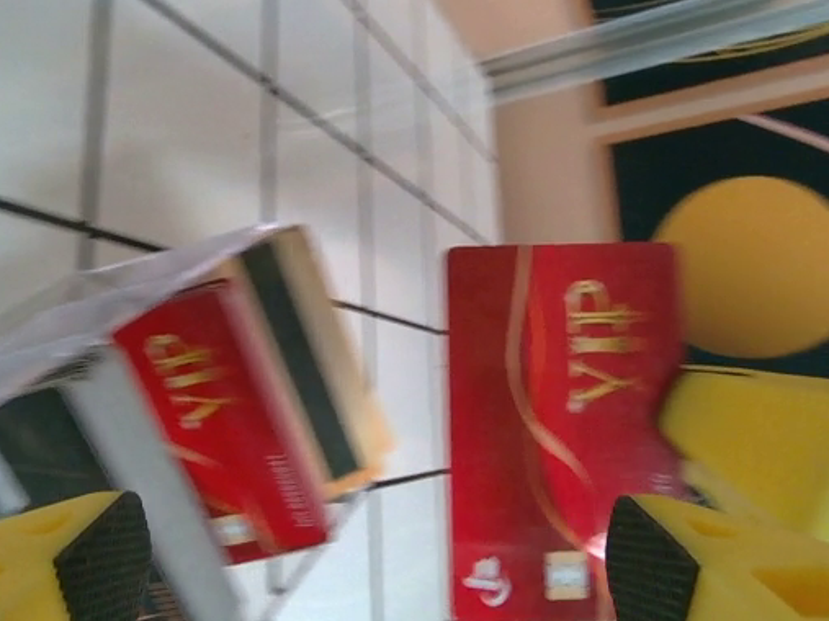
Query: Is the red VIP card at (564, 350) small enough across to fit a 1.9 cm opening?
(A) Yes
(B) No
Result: B
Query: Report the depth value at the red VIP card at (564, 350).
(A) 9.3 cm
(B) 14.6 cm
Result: B
